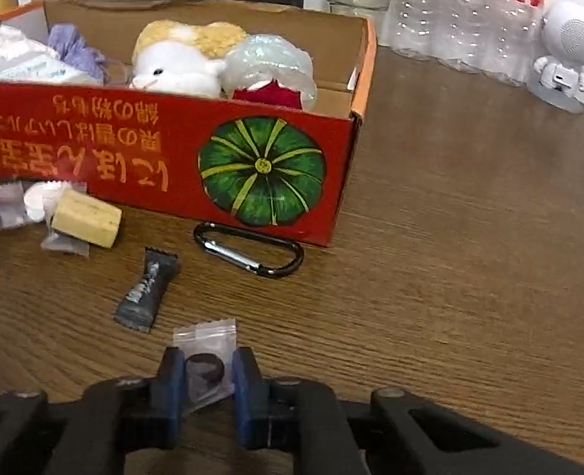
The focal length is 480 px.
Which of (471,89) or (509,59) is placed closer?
(471,89)

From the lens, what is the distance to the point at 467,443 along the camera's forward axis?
0.08 metres

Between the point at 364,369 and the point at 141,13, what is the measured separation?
1.244ft

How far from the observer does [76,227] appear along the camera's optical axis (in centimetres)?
21.1

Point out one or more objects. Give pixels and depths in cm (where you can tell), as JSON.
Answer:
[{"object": "small clear zip bag", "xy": [206, 360]}, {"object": "yellow block", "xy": [85, 220], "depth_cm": 21.1}, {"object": "carabiner", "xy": [248, 249], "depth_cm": 23.2}, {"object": "black sachet", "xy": [147, 288], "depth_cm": 19.6}]

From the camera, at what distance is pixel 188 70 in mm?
303

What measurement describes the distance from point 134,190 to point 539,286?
22.9cm

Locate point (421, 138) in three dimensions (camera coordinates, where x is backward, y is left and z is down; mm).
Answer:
(-366, -105, -78)

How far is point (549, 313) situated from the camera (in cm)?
22.7

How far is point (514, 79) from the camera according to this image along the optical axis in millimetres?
558

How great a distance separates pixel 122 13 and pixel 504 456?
0.46 metres

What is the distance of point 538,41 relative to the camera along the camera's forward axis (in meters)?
0.51

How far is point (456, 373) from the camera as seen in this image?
0.19m

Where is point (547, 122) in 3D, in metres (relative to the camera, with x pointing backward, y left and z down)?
(-0.461, -0.286, -0.124)

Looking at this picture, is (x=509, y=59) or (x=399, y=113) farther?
(x=509, y=59)

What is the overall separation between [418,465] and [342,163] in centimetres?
15.7

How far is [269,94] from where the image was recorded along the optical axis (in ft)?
0.95
